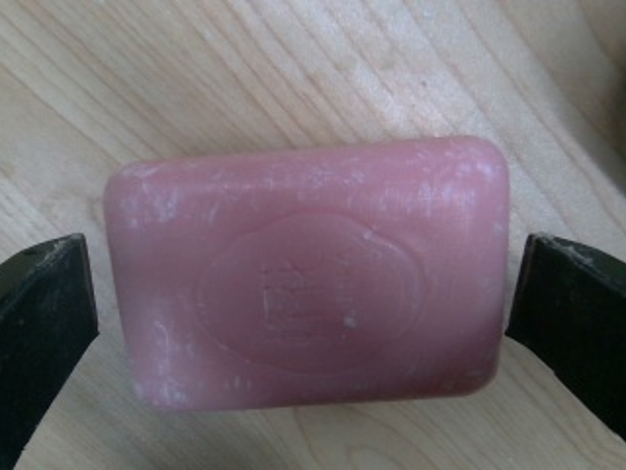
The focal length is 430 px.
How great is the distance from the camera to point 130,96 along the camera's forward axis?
0.322 ft

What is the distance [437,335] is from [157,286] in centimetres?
4.8

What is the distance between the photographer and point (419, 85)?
0.10m

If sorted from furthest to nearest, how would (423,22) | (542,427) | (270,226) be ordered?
(542,427)
(423,22)
(270,226)

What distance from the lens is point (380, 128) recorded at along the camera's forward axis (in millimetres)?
102

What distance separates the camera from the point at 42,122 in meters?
0.10

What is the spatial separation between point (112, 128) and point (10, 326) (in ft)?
0.19

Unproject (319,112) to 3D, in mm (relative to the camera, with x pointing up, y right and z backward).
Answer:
(29, 1, -101)

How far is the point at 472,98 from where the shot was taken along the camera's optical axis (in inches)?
3.99

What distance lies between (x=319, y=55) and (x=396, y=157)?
4.4cm

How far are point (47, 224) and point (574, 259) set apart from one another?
11.6cm

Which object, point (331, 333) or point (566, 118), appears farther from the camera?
point (566, 118)

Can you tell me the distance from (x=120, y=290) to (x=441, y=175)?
0.192ft

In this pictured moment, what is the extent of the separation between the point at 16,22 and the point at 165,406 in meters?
0.09

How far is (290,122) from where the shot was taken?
0.331 feet

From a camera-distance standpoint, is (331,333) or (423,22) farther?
(423,22)

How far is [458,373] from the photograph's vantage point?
7.8cm

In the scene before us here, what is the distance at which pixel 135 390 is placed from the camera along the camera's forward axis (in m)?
0.07

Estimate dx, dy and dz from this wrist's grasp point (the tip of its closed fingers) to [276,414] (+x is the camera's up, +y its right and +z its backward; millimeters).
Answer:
(-42, -10, -5)

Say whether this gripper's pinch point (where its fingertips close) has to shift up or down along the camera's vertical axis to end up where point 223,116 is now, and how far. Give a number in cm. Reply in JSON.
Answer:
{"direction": "up", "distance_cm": 3.7}

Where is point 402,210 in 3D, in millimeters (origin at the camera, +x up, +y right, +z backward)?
(4, 13, -66)

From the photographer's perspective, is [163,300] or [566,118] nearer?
[163,300]

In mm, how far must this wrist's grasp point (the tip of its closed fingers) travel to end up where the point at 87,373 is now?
70

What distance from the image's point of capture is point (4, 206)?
0.10 meters

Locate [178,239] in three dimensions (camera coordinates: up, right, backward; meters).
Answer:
(-0.001, -0.021, -0.066)

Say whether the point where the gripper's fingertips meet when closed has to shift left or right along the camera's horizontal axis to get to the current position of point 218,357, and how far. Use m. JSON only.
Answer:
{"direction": "left", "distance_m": 0.018}

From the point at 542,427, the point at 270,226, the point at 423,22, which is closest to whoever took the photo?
the point at 270,226
